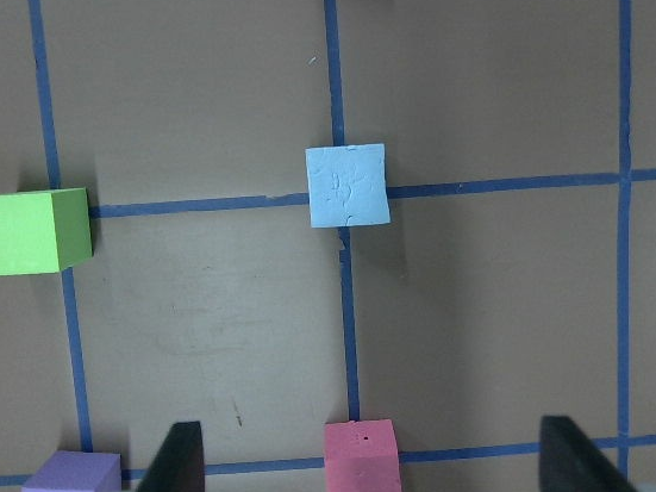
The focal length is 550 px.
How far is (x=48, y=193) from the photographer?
0.408 meters

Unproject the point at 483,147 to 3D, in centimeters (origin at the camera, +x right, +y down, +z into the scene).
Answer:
(13.1, -8.3, 46.2)

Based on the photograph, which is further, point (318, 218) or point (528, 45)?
point (528, 45)

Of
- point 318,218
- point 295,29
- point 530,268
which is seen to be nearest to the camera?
point 318,218

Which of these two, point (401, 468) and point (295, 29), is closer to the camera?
point (295, 29)

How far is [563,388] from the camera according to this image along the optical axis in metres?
0.493

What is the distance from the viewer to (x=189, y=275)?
18.71 inches

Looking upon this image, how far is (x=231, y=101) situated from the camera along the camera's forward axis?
0.455m

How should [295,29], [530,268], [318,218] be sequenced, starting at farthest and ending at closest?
[530,268] > [295,29] > [318,218]

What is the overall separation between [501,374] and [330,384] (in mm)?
151

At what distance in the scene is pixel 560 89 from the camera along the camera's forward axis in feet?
1.495

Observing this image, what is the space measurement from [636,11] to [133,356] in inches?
20.19

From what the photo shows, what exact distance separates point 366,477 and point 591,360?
222mm

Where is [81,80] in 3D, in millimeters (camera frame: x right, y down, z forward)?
(-203, -137, 451)

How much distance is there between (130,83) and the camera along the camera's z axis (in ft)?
1.482

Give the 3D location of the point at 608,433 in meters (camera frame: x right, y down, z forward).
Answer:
(0.252, 0.167, 0.499)

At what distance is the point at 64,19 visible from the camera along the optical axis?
444mm

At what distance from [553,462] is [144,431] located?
43.3 cm

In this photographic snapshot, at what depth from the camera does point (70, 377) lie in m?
0.487

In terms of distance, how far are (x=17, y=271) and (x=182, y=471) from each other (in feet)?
1.152

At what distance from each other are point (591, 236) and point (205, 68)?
13.96 inches

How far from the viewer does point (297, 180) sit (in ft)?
1.524

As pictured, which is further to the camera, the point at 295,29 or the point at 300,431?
the point at 300,431
